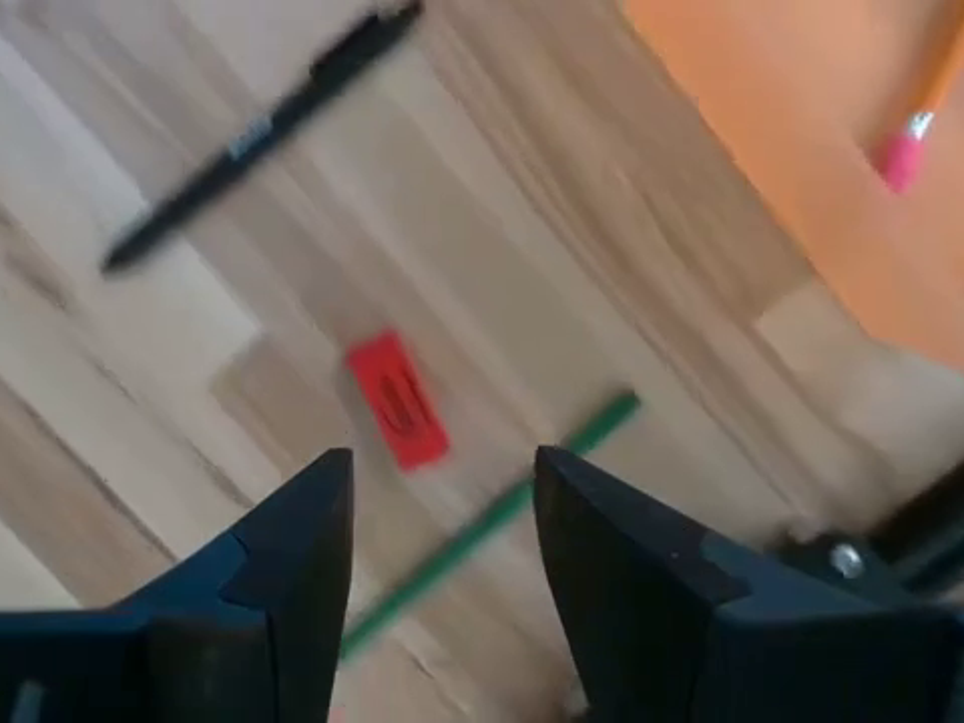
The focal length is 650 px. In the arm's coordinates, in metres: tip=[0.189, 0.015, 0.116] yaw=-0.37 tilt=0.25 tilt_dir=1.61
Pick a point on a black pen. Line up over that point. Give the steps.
Black pen: at (262, 137)
Spot straight below the gripper: (456, 368)
Error right in the picture ≈ -0.070 m
Error up in the picture ≈ 0.082 m
Picture right, in the arm's axes = (cos(yaw), sin(yaw)) = (cos(-0.37), sin(-0.37)) = (0.932, -0.362)
Picture up, in the arm's axes = (-sin(yaw), cos(yaw)) = (0.362, 0.932)
Move = error right × picture right + error up × picture up = -0.070 × (0.932, -0.362) + 0.082 × (0.362, 0.932) = (-0.036, 0.102) m
Goal = tip + move = (0.189, 0.015) + (-0.036, 0.102) = (0.153, 0.117) m
Distance to move = √((-0.036)² + 0.102²) = 0.108 m
Lined up before the move (within 0.02 m)? 0.108 ≥ 0.02, so no
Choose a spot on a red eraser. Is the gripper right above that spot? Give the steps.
Red eraser: at (398, 398)
Spot straight below the gripper: (456, 368)
Error right in the picture ≈ -0.021 m
Error up in the picture ≈ -0.011 m
Picture right, in the arm's axes = (cos(yaw), sin(yaw)) = (cos(-0.37), sin(-0.37)) = (0.932, -0.362)
Picture up, in the arm's axes = (-sin(yaw), cos(yaw)) = (0.362, 0.932)
Move = error right × picture right + error up × picture up = -0.021 × (0.932, -0.362) + (-0.011) × (0.362, 0.932) = (-0.024, -0.003) m
Goal = tip + move = (0.189, 0.015) + (-0.024, -0.003) = (0.165, 0.012) m
Distance to move = √((-0.024)² + (-0.003)²) = 0.024 m
Lined up (within 0.02 m)? 0.024 ≥ 0.02, so no
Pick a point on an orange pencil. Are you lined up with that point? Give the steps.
Orange pencil: at (920, 91)
Spot straight below the gripper: (456, 368)
Error right in the picture ≈ 0.154 m
Error up in the picture ≈ 0.095 m
Picture right, in the arm's axes = (cos(yaw), sin(yaw)) = (cos(-0.37), sin(-0.37)) = (0.932, -0.362)
Picture up, in the arm's axes = (-sin(yaw), cos(yaw)) = (0.362, 0.932)
Move = error right × picture right + error up × picture up = 0.154 × (0.932, -0.362) + 0.095 × (0.362, 0.932) = (0.178, 0.033) m
Goal = tip + move = (0.189, 0.015) + (0.178, 0.033) = (0.367, 0.048) m
Distance to move = √(0.178² + 0.033²) = 0.181 m
Lined up (within 0.02 m)? 0.181 ≥ 0.02, so no
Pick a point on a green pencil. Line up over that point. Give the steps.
Green pencil: at (489, 527)
Spot straight below the gripper: (456, 368)
Error right in the picture ≈ 0.013 m
Error up in the picture ≈ -0.060 m
Picture right, in the arm's axes = (cos(yaw), sin(yaw)) = (cos(-0.37), sin(-0.37)) = (0.932, -0.362)
Picture up, in the arm's axes = (-sin(yaw), cos(yaw)) = (0.362, 0.932)
Move = error right × picture right + error up × picture up = 0.013 × (0.932, -0.362) + (-0.060) × (0.362, 0.932) = (-0.010, -0.061) m
Goal = tip + move = (0.189, 0.015) + (-0.010, -0.061) = (0.179, -0.046) m
Distance to move = √((-0.010)² + (-0.061)²) = 0.062 m
Lined up before the move (within 0.02 m)? 0.062 ≥ 0.02, so no
